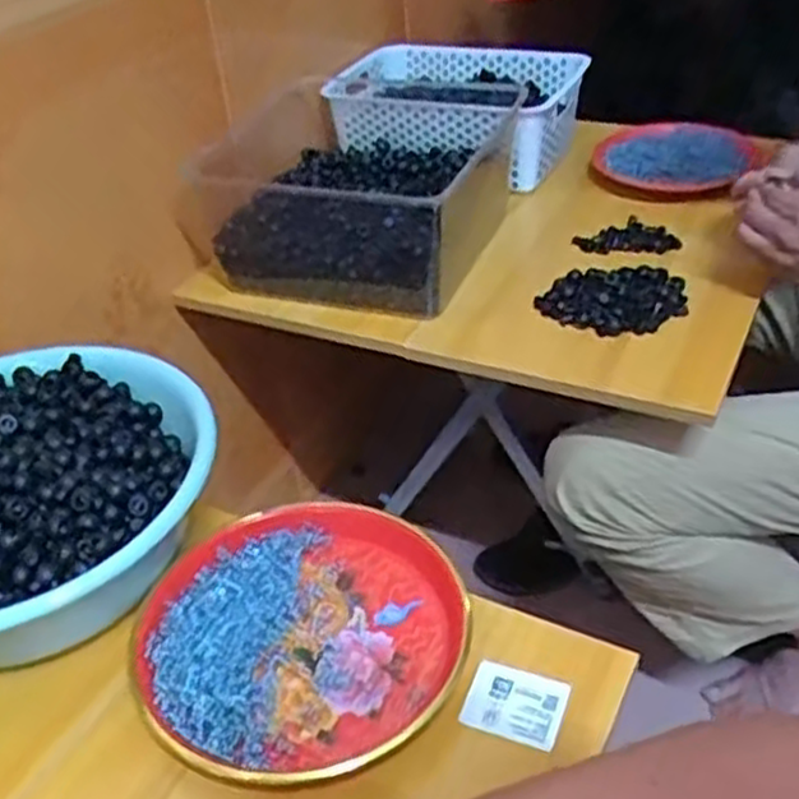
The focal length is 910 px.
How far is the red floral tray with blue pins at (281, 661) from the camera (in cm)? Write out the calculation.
Edge pixels: (132, 644), (467, 644)
True size ≈ 22.7 cm
Apparent size = 467 - 132 = 335 px
Distance from the camera = focal length * true size / apparent size = 910 * 22.7 / 335 = 61.7 cm
